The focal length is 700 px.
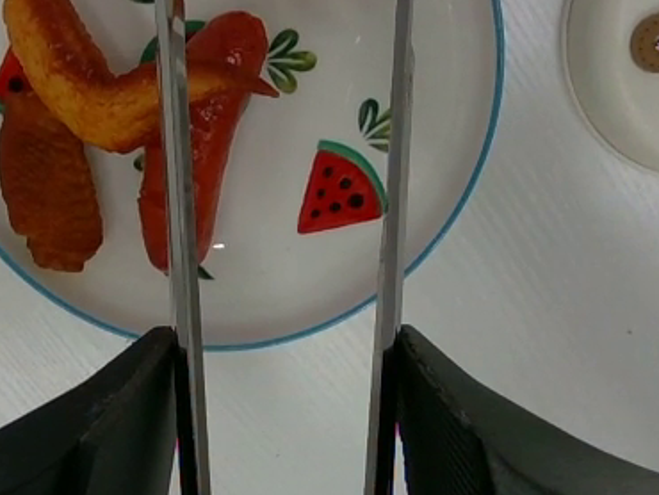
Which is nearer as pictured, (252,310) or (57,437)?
(57,437)

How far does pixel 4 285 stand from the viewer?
0.28 metres

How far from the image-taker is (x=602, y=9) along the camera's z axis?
24.4 centimetres

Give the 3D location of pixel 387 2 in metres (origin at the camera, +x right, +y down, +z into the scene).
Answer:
(0.020, -0.087, 0.250)

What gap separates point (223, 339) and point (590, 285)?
14.7 cm

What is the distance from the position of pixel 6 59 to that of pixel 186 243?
0.10 metres

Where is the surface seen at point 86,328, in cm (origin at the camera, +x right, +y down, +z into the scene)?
(-10.0, 3.3, 28.0)

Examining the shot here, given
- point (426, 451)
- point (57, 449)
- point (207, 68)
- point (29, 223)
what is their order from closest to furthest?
point (57, 449), point (426, 451), point (207, 68), point (29, 223)

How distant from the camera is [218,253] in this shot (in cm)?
26.7

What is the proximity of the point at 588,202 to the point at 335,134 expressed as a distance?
0.10 meters

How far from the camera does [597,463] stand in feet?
0.26

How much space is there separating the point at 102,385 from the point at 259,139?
164mm

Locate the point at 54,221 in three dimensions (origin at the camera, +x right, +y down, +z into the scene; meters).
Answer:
(-0.100, -0.009, 0.246)

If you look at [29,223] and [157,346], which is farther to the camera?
[29,223]

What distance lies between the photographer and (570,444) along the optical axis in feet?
0.29

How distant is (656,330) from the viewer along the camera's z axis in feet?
0.95

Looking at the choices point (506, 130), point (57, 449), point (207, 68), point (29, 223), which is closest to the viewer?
point (57, 449)

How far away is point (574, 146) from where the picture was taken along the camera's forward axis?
0.891 ft

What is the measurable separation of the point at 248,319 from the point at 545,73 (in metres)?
0.15

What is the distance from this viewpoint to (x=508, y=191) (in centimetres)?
27.4

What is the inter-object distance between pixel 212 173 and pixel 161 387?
4.96 inches

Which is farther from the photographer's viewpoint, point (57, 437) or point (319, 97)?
point (319, 97)

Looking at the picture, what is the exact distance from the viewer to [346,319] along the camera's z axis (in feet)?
0.93
